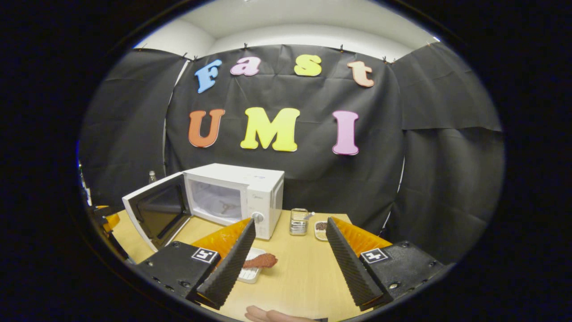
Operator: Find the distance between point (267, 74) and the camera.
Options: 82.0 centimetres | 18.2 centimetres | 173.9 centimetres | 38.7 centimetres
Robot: 82.0 centimetres
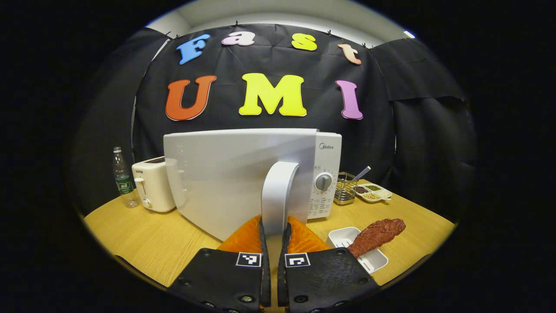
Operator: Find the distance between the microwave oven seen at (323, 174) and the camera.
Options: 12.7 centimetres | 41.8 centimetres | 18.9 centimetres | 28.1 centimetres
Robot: 28.1 centimetres
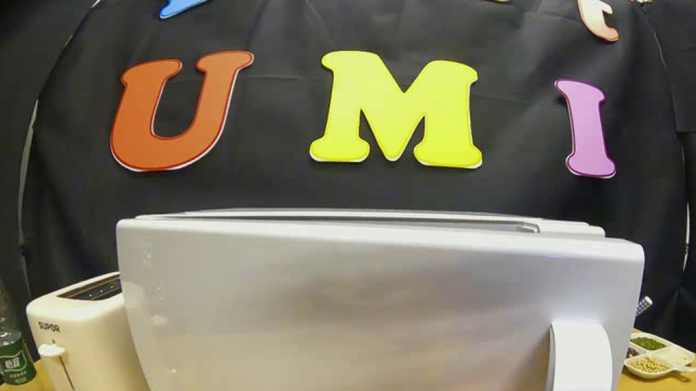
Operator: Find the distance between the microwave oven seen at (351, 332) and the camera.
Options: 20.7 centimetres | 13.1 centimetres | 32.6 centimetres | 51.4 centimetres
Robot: 13.1 centimetres
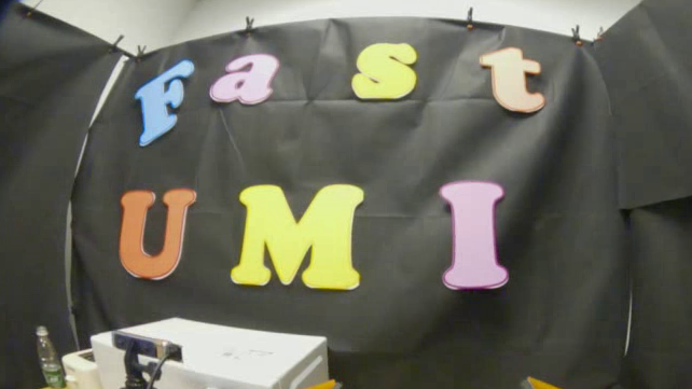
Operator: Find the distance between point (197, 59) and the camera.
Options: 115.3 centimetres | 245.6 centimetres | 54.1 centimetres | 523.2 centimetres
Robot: 115.3 centimetres
